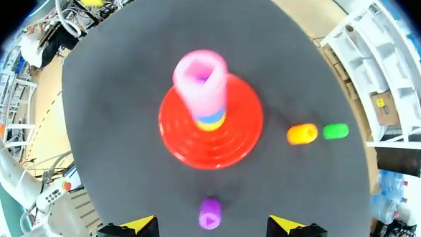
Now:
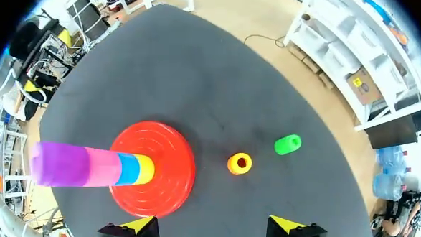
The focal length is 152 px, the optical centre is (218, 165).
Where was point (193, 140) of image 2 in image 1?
[264, 100]
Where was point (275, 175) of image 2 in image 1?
[323, 153]
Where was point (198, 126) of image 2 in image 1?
[270, 89]
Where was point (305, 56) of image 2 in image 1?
[338, 62]
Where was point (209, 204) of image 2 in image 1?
[267, 164]
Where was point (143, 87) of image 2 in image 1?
[215, 38]
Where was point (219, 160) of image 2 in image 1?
[284, 125]
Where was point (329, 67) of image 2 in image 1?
[358, 79]
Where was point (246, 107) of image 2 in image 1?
[310, 89]
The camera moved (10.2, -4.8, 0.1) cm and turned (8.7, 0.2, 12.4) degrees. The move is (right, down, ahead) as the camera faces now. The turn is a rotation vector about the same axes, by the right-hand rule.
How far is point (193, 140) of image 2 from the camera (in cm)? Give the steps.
Match in image 1: (264, 100)
Lens distortion: too large to triangulate
Estimated depth ≈ 25.9 cm
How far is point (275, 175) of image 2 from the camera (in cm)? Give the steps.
Match in image 1: (323, 153)
Lens distortion: too large to triangulate
Estimated depth ≈ 25.6 cm
